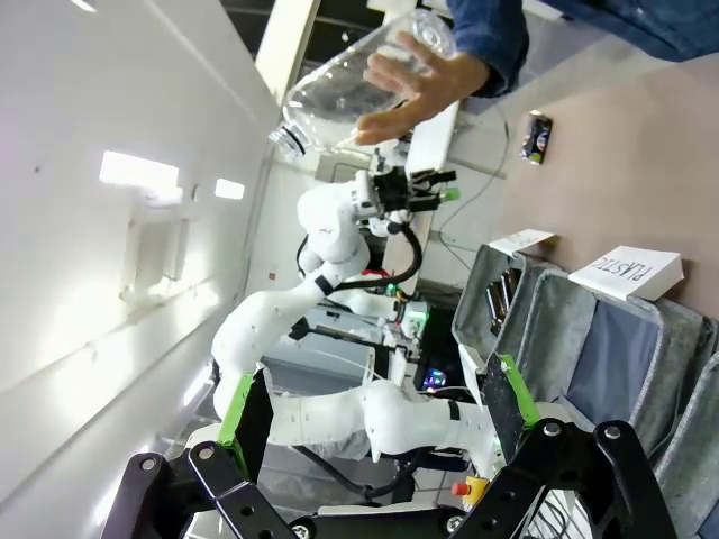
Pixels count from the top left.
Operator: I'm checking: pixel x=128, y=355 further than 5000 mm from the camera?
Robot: no
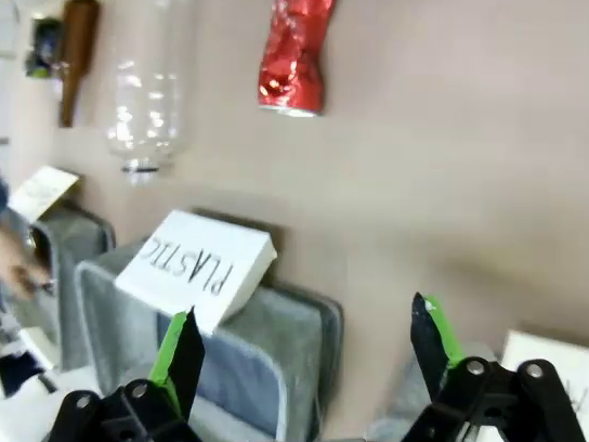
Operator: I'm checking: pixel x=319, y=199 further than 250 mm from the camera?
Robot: yes
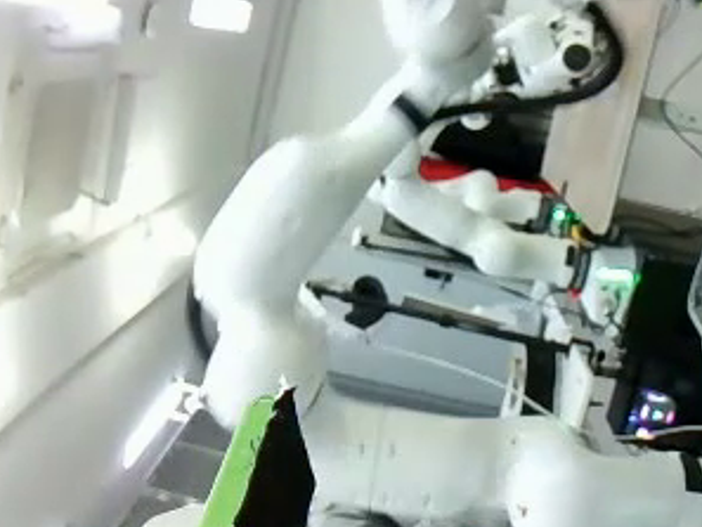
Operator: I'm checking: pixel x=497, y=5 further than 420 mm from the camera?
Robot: yes
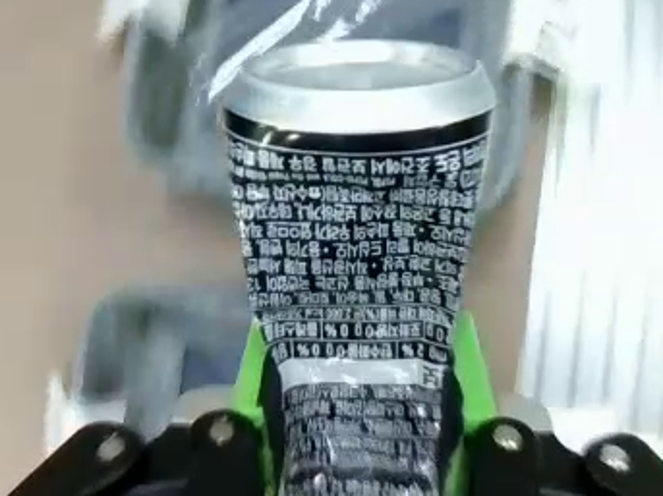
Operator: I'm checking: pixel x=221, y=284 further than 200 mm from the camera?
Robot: yes
